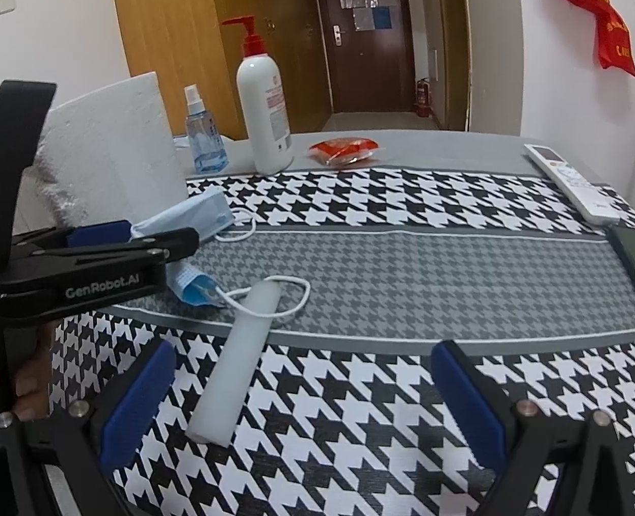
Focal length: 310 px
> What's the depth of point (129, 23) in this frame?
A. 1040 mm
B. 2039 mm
A.
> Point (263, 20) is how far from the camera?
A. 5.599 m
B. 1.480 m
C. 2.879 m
B.
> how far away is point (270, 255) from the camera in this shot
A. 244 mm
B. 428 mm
A.
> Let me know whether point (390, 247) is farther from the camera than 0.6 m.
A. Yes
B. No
B.
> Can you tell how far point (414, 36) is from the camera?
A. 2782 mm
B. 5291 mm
A.
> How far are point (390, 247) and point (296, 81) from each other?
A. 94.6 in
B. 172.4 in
A.
